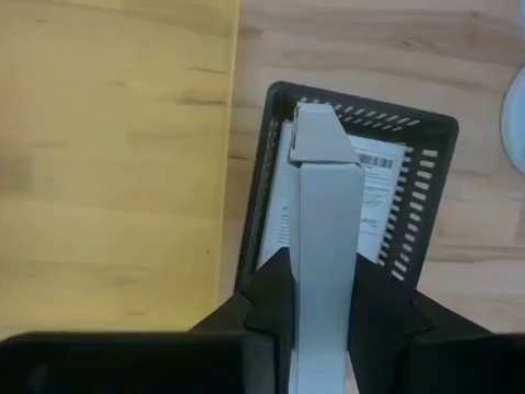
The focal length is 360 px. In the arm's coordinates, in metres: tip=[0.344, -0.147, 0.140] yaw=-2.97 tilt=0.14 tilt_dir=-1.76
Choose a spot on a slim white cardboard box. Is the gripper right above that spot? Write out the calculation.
Slim white cardboard box: at (326, 196)
Where the gripper would land: (317, 259)
Gap right in the picture ≈ -0.003 m
Gap up in the picture ≈ 0.026 m
Picture right, in the arm's axes = (cos(yaw), sin(yaw)) = (cos(-2.97), sin(-2.97)) = (-0.985, -0.171)
Picture up, in the arm's axes = (-sin(yaw), cos(yaw)) = (0.171, -0.985)
Move = gap right × picture right + gap up × picture up = -0.003 × (-0.985, -0.171) + 0.026 × (0.171, -0.985) = (0.007, -0.025) m
New position = tip + move = (0.344, -0.147) + (0.007, -0.025) = (0.351, -0.172) m
Distance to move = √(0.007² + (-0.025)²) = 0.026 m
Lined up (within 0.02 m)? 0.026 ≥ 0.02, so no
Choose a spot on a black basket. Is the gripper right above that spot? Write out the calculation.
Black basket: at (374, 119)
Where the gripper would land: (317, 259)
Gap right in the picture ≈ 0.054 m
Gap up in the picture ≈ 0.041 m
Picture right, in the arm's axes = (cos(yaw), sin(yaw)) = (cos(-2.97), sin(-2.97)) = (-0.985, -0.171)
Picture up, in the arm's axes = (-sin(yaw), cos(yaw)) = (0.171, -0.985)
Move = gap right × picture right + gap up × picture up = 0.054 × (-0.985, -0.171) + 0.041 × (0.171, -0.985) = (-0.046, -0.050) m
New position = tip + move = (0.344, -0.147) + (-0.046, -0.050) = (0.298, -0.197) m
Distance to move = √((-0.046)² + (-0.050)²) = 0.068 m
Lined up (within 0.02 m)? 0.068 ≥ 0.02, so no
